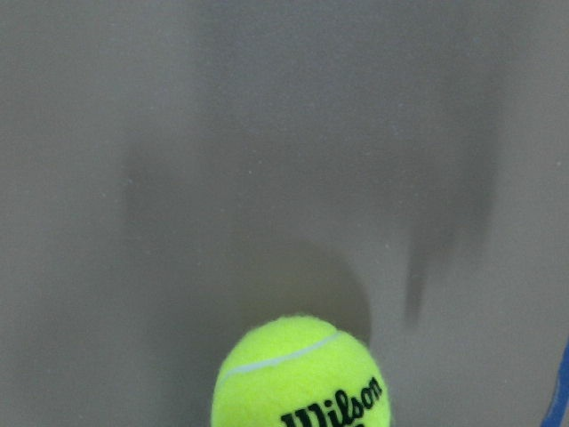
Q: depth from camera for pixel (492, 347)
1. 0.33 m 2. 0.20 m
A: 2. 0.20 m
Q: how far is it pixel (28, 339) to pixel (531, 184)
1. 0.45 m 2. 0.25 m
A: 2. 0.25 m
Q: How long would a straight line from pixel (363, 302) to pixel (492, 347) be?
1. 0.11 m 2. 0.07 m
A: 2. 0.07 m
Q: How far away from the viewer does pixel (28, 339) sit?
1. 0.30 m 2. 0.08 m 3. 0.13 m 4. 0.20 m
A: 4. 0.20 m
